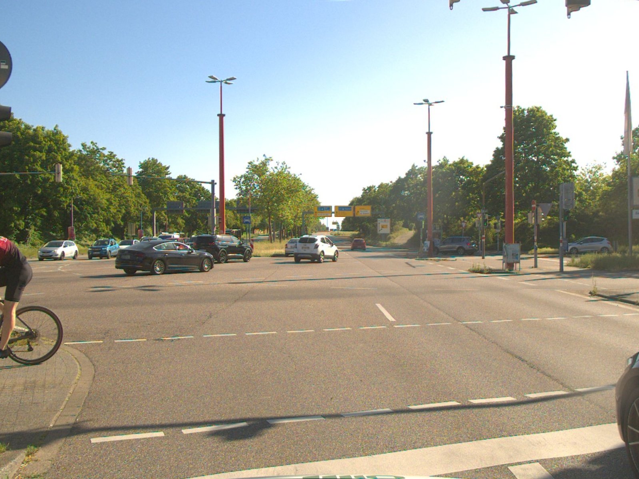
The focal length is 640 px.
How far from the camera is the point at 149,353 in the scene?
8.79 m

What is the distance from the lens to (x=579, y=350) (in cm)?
921

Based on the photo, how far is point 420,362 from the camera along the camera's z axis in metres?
8.19

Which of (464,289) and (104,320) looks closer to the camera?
(104,320)

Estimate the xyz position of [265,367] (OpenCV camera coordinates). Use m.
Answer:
(-0.66, 1.50, 7.92)

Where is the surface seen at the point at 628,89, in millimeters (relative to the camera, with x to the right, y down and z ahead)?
(16852, -7810, 35081)

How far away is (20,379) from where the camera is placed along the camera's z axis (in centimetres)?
730

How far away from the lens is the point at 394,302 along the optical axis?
15.7 meters

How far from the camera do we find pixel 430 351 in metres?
9.23

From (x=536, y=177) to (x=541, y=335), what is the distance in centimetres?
5430

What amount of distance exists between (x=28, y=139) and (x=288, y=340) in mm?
61624

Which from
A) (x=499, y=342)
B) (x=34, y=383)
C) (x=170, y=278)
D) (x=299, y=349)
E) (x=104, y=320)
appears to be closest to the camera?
(x=34, y=383)

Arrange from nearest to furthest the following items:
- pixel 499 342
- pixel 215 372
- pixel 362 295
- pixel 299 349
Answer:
pixel 215 372, pixel 299 349, pixel 499 342, pixel 362 295

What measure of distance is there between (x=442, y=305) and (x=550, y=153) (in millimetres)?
53618

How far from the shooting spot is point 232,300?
1596cm

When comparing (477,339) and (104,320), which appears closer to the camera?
(477,339)

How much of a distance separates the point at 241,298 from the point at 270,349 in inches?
283

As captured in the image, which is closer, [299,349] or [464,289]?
[299,349]

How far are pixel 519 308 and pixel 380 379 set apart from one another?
815cm

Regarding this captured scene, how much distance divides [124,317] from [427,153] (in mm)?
45477

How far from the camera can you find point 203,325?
1160 centimetres

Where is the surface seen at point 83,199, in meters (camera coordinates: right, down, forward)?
(-27.27, -4.41, 74.60)

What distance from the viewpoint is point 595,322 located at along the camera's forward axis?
12396mm
